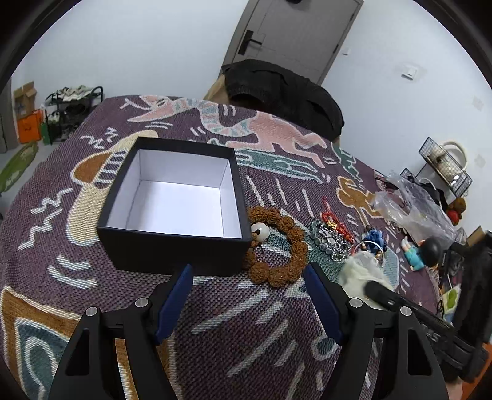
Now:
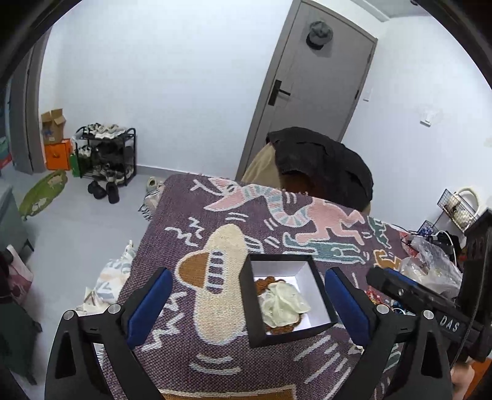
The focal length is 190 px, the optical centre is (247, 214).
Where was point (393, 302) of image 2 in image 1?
[365, 235]
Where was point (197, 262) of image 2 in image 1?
[96, 160]
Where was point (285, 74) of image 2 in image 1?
[257, 25]
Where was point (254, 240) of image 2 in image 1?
hidden
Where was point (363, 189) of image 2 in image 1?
[329, 121]
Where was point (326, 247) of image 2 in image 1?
[267, 158]
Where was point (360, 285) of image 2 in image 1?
[313, 204]
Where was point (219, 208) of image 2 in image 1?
[143, 119]
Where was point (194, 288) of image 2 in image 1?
[82, 183]
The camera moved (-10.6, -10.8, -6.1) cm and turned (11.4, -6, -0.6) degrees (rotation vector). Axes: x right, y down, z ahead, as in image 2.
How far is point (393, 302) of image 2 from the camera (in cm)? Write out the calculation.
In image 1: (365, 235)
Lens distortion: too large to triangulate
Depth ~ 30.2 cm
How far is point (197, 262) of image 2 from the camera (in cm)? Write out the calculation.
In image 1: (96, 160)
Lens distortion: too large to triangulate
Depth ~ 28.3 cm
